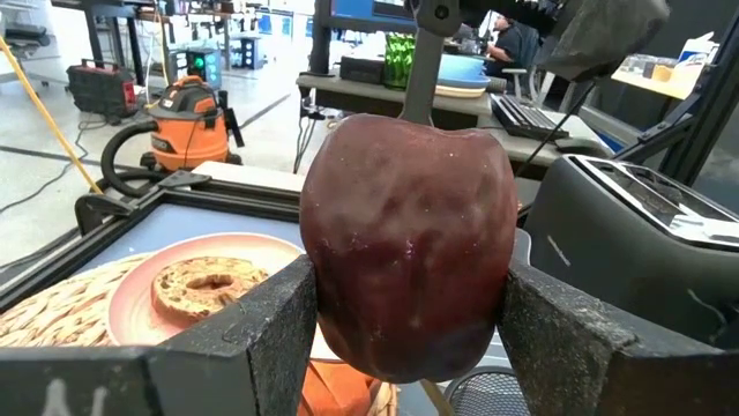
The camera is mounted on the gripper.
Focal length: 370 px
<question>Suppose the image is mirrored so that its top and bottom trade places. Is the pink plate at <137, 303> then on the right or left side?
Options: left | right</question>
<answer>left</answer>
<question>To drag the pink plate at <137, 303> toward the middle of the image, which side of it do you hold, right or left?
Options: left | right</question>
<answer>right</answer>
